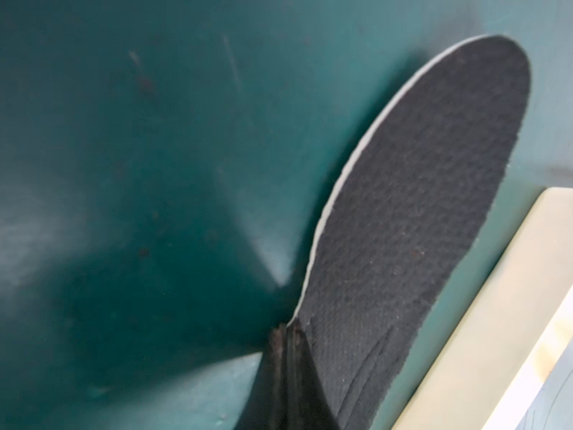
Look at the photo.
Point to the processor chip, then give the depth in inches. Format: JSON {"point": null, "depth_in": null}
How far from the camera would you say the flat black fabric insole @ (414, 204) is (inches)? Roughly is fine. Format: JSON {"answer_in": 4}
